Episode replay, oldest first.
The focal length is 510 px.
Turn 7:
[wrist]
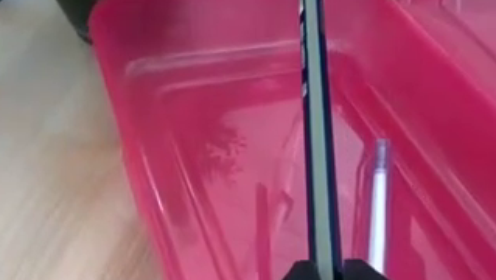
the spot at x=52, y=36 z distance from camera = 309 millimeters
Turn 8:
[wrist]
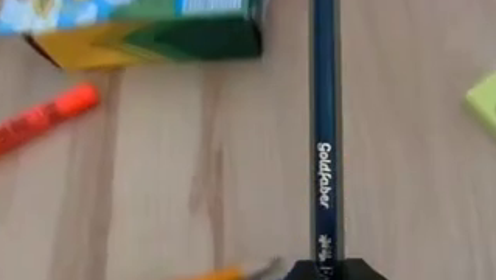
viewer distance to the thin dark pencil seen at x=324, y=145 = 111 millimeters
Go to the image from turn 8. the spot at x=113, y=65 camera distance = 241 millimeters
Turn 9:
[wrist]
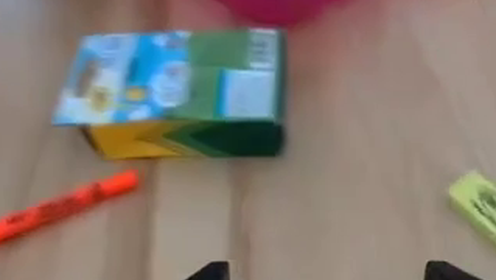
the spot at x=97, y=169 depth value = 277 millimeters
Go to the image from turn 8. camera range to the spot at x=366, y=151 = 192 millimeters
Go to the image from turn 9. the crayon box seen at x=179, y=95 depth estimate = 264 millimeters
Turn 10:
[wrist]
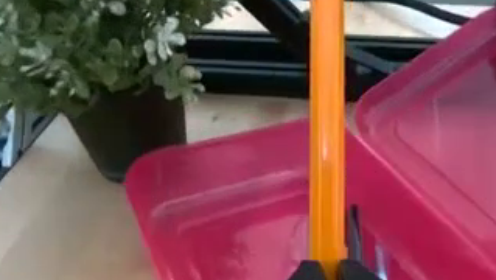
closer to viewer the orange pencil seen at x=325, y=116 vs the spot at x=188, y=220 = the orange pencil seen at x=325, y=116
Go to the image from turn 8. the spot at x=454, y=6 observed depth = 213 millimeters
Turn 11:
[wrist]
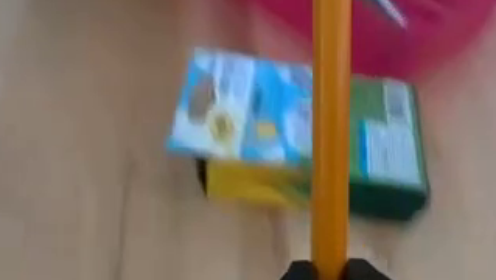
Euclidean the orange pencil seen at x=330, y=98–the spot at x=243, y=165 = 130 millimeters
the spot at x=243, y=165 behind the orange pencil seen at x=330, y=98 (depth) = 128 millimeters
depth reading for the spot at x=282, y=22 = 338 millimeters
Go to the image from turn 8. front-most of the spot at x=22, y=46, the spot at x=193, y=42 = the spot at x=193, y=42
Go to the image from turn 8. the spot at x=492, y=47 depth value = 200 millimeters
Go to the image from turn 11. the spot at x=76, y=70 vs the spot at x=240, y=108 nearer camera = the spot at x=240, y=108
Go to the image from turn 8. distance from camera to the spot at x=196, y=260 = 187 millimeters
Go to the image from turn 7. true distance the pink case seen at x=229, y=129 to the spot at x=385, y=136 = 71 millimeters
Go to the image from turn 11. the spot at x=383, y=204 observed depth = 224 millimeters
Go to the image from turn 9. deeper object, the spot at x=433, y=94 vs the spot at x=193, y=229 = the spot at x=433, y=94
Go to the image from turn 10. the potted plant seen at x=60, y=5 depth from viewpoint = 228 millimeters
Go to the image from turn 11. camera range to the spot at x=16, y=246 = 207 millimeters
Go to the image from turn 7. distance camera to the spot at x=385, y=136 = 226 millimeters
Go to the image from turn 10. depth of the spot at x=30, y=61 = 225 millimeters
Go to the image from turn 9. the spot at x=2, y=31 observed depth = 369 millimeters
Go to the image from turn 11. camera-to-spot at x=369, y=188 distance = 219 millimeters
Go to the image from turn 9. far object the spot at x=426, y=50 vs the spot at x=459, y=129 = the spot at x=426, y=50
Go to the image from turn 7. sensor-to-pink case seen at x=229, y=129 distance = 235 millimeters
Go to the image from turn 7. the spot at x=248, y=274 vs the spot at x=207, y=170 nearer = the spot at x=248, y=274
